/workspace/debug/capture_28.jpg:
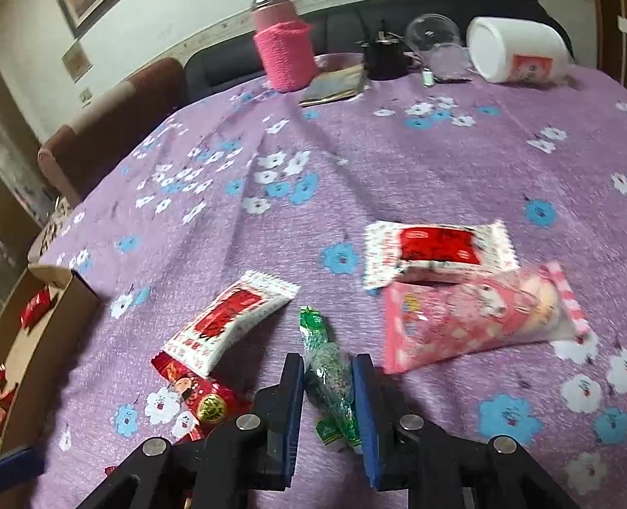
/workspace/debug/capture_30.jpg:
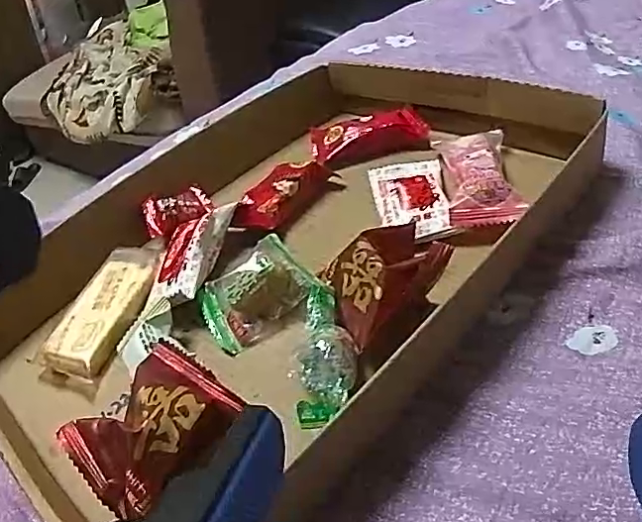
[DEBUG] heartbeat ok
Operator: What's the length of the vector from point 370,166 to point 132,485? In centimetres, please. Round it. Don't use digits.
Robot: Twenty-three centimetres
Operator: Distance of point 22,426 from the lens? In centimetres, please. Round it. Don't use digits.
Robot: Twenty-five centimetres
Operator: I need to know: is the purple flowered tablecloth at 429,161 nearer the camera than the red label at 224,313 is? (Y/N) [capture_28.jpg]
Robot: N
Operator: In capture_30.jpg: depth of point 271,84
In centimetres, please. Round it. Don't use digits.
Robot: Forty-nine centimetres
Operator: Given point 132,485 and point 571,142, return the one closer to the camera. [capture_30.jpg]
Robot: Point 132,485
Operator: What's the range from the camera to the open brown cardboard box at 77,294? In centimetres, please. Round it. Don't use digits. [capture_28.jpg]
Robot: Twenty centimetres
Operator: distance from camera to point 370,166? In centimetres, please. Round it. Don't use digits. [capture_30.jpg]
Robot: Thirty-five centimetres
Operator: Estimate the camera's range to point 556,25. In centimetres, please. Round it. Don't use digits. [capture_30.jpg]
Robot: Forty-eight centimetres
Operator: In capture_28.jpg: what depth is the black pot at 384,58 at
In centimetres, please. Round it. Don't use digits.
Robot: Thirty-five centimetres
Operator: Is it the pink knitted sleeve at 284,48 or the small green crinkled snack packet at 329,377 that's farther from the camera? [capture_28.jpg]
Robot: The pink knitted sleeve
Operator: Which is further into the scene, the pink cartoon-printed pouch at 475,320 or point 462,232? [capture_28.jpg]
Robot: Point 462,232
